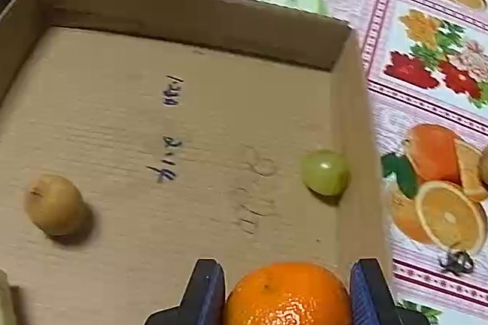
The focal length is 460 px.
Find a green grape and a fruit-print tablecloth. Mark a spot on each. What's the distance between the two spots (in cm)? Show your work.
Green grape: at (325, 173), depth ≈ 22.5 cm
Fruit-print tablecloth: at (459, 81), depth ≈ 31.6 cm
Gap in the image plane ≈ 12.2 cm
Depth gap = 31.6 - 22.5 = 9.1 cm
Total distance = √(gap in the image plane² + depth gap²) = √(12.2² + 9.1²) = 15.2 cm
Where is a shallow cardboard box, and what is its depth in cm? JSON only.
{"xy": [188, 14], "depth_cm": 26.6}
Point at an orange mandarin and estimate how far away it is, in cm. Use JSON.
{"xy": [287, 322], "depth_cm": 10.8}
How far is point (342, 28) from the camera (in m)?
0.270
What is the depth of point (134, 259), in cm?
19.1
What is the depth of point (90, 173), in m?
0.212
